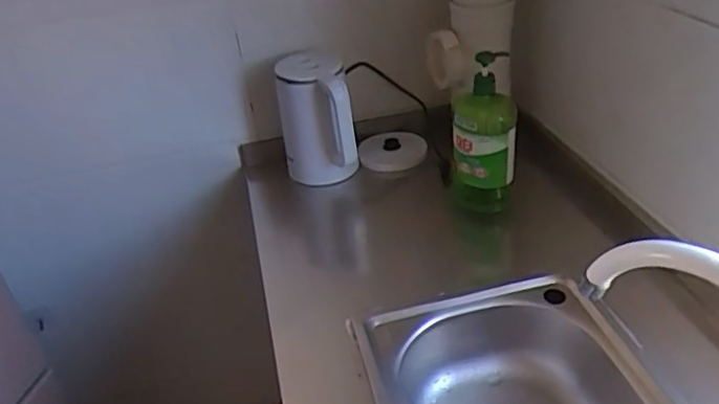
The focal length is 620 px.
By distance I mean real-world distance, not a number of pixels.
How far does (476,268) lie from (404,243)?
0.148 meters

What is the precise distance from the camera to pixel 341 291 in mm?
1311

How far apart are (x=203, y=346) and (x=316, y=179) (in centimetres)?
69.6

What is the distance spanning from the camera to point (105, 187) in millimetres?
1608

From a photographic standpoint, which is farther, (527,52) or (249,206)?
(249,206)

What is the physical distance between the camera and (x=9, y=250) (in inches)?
67.90

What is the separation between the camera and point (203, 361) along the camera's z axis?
1661 mm

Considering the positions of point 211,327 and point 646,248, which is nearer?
point 646,248

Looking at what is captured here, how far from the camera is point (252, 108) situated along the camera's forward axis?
1.258 meters

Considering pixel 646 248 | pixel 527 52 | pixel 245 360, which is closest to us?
pixel 646 248

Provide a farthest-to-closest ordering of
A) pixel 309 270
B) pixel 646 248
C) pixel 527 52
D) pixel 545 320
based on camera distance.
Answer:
pixel 309 270 > pixel 527 52 > pixel 545 320 > pixel 646 248

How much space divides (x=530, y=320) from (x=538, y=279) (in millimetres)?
64

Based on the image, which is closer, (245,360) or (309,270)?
(309,270)

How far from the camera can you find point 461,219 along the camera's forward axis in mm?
1128

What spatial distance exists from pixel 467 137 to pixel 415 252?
275 mm

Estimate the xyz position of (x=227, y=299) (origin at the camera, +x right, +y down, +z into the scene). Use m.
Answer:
(-0.339, 0.253, 1.590)

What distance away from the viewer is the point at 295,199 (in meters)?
1.333

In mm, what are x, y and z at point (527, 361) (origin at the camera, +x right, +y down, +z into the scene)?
(252, 240, 925)

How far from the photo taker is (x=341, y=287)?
1312 millimetres

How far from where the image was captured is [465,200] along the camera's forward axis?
110.3 cm

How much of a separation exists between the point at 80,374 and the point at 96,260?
32.9 centimetres

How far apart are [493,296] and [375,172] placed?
0.440 m

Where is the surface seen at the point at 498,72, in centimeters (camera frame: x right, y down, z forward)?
(22.6, -21.1, 100.3)
